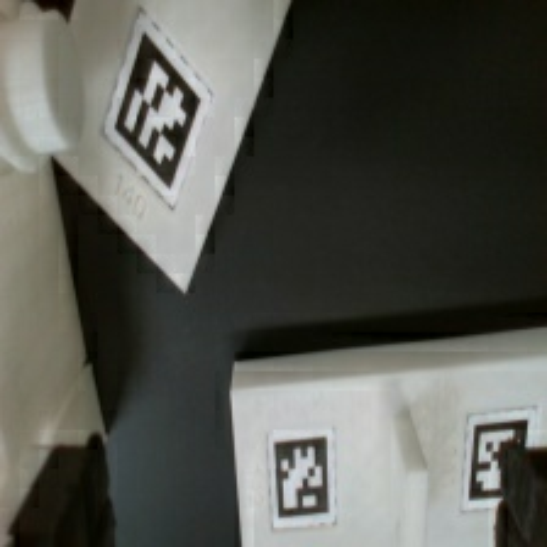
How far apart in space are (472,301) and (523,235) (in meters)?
0.022

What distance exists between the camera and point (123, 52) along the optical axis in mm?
118

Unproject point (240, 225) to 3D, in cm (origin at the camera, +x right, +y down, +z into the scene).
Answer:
(-1.4, -0.9, 14.1)

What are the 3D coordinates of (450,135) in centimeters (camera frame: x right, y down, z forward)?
(6.0, -2.6, 13.5)

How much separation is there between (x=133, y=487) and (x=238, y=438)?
53 millimetres

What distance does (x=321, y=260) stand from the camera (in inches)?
5.68

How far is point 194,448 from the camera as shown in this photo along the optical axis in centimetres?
16.2

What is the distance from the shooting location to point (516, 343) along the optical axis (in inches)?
5.69

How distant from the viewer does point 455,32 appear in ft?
0.420

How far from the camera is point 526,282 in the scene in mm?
146

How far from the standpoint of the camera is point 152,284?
146 mm

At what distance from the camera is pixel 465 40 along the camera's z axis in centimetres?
12.9

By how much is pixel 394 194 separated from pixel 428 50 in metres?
0.029

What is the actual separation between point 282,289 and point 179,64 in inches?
2.29

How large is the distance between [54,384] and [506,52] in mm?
167

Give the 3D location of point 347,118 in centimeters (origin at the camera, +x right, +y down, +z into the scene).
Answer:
(2.4, -2.9, 13.4)

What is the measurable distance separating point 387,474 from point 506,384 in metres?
0.047

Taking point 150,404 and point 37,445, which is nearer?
point 37,445

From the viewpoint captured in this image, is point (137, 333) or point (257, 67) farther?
point (137, 333)

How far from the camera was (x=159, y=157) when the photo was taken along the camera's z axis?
0.124m

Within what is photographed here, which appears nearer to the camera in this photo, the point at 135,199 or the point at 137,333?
the point at 135,199
